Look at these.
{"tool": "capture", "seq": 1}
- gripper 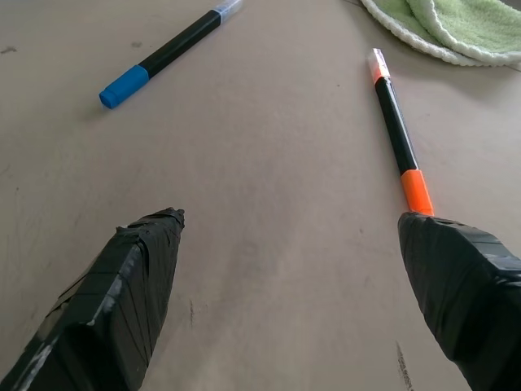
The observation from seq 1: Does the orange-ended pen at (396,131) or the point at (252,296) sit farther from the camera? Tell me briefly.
That would be the orange-ended pen at (396,131).

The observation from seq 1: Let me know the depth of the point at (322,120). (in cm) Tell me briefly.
It's roughly 19.9 centimeters from the lens.

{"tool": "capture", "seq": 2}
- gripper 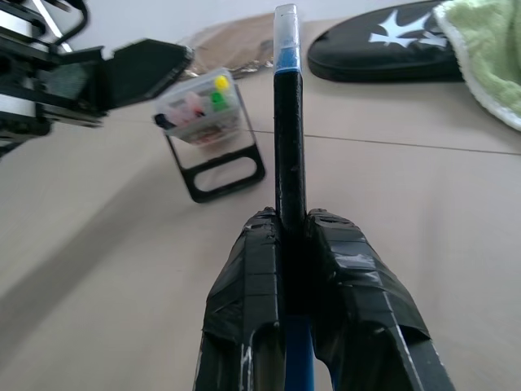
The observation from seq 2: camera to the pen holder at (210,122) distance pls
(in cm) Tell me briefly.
Close to 28.7 centimeters.

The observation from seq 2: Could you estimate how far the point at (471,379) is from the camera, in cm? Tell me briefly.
About 14.7 centimeters from the camera.

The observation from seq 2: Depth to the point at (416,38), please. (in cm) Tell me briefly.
I'd say 34.2 centimeters.

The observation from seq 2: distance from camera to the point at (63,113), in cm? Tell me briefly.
Close to 18.1 centimeters.

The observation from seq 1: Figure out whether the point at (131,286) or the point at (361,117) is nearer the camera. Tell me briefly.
Looks like the point at (131,286).

